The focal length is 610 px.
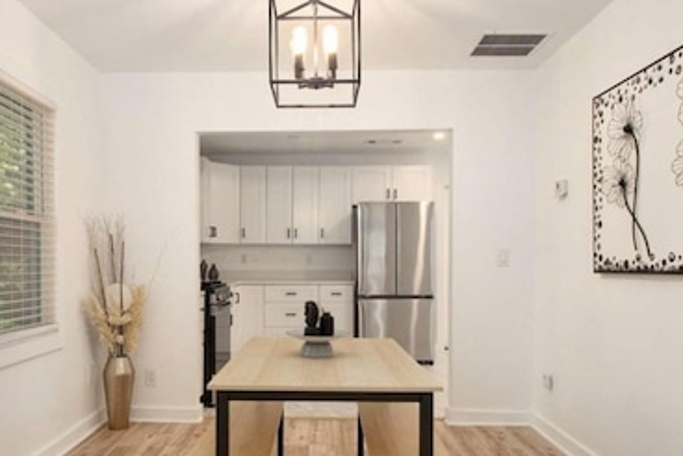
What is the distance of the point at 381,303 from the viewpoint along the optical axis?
20.9ft

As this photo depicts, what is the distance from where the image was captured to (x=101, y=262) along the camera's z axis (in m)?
4.12

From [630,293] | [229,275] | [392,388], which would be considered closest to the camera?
[392,388]

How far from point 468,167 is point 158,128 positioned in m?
2.22

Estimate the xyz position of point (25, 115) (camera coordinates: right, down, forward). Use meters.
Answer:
(-1.72, -0.61, 3.28)

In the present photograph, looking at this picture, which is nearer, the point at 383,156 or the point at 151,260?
the point at 151,260

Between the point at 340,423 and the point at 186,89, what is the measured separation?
103 inches

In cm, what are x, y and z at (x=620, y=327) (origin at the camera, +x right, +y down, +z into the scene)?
(141, 51, 314)

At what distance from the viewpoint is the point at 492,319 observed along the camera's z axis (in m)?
4.35

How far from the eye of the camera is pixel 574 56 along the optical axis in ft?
12.7

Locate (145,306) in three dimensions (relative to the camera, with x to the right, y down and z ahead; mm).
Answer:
(-1412, 569, 4247)

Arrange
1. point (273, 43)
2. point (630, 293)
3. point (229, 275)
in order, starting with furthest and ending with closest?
1. point (229, 275)
2. point (273, 43)
3. point (630, 293)

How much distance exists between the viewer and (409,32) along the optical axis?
374cm

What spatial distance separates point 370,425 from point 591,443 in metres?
1.58

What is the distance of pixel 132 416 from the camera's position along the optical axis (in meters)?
4.18

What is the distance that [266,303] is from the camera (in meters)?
6.45

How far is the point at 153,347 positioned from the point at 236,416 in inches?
73.1

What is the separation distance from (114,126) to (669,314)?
3.64 meters

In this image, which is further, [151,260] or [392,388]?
[151,260]

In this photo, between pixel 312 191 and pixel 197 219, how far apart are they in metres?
2.54

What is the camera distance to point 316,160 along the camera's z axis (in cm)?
715

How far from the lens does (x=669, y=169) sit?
276 centimetres

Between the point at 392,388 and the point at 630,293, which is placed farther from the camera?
the point at 630,293
